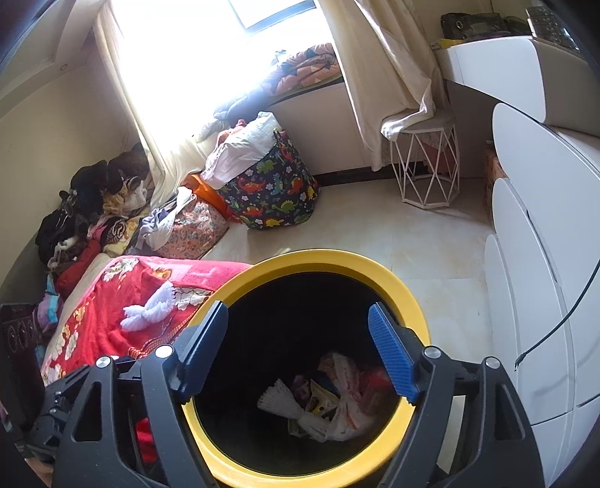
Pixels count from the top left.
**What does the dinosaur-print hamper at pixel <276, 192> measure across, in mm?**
494 mm.

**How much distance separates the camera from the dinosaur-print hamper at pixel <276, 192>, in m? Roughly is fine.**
1.17 m.

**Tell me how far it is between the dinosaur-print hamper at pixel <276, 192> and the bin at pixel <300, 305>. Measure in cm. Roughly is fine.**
94 cm.

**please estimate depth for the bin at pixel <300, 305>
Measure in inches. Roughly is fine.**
12 in.

